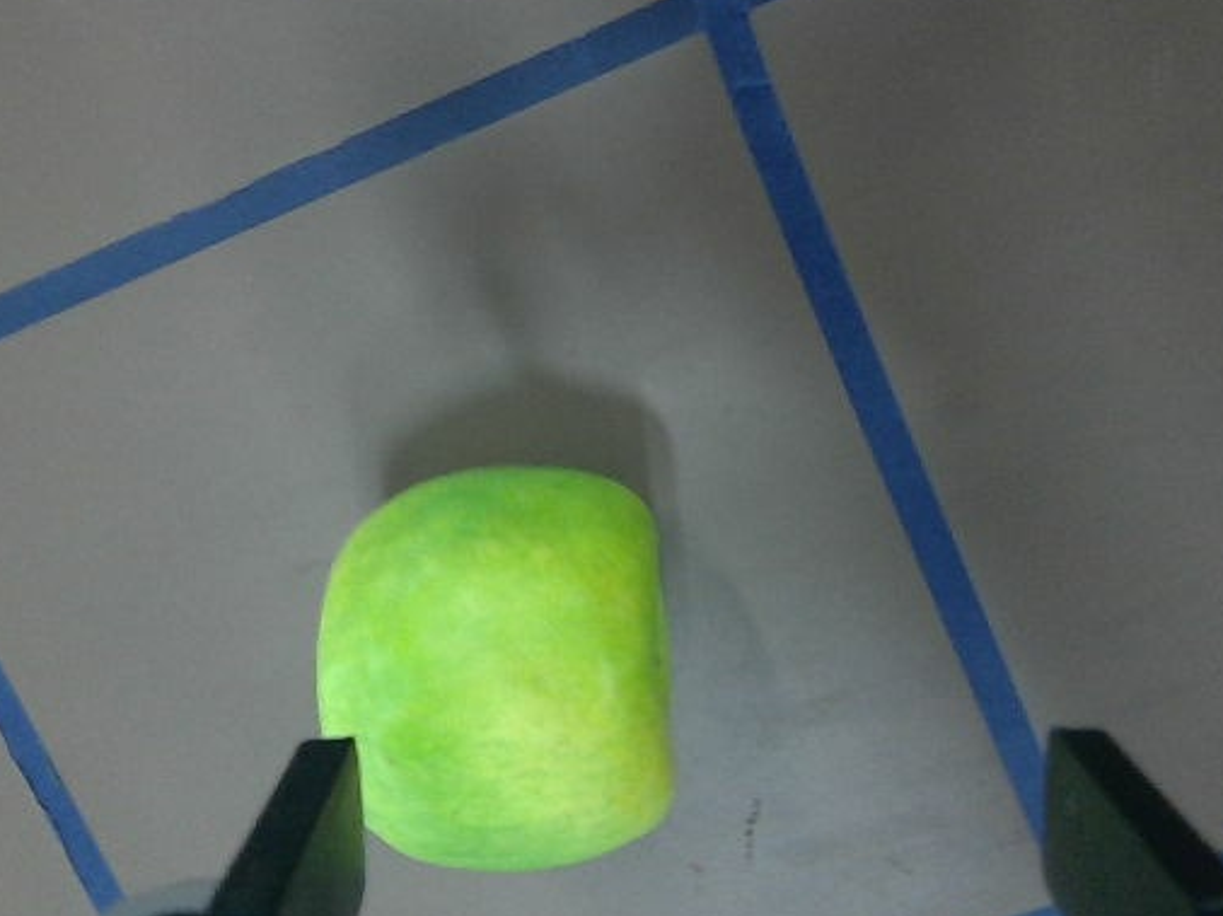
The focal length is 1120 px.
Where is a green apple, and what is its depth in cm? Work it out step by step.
Location: (491, 639)
Opposite edges: (488, 470), (498, 869)
Size in the image = √((498 - 488)² + (869 - 470)²) = 399 px
Physical size ≈ 7.6 cm
Depth = focal length · physical size / size in the image = 1120 · 7.6 / 399 = 21.3 cm
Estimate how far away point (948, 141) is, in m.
0.248
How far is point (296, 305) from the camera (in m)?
0.266
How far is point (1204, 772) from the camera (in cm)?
27.1
